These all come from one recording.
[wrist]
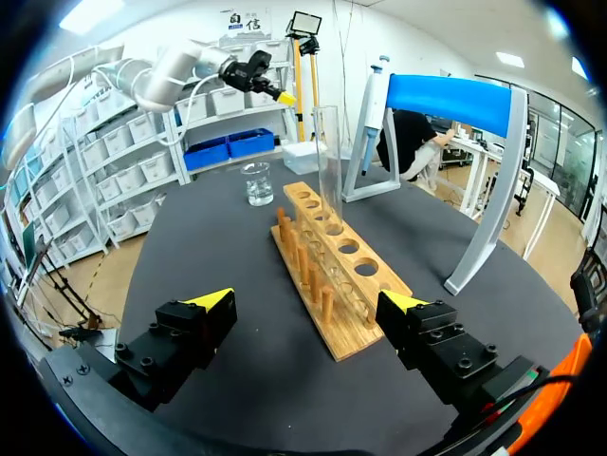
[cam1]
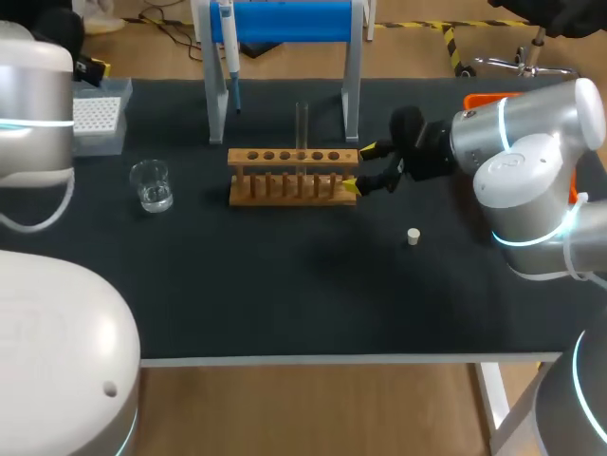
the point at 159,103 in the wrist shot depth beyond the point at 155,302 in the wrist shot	0.063 meters
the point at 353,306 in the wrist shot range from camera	0.208 meters
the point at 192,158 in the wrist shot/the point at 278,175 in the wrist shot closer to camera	the point at 278,175 in the wrist shot
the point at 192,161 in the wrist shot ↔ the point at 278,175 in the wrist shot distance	1.374 meters
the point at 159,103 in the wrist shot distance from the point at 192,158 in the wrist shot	1.424 meters
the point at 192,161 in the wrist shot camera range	1.509 meters
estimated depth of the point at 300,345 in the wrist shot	0.186 meters
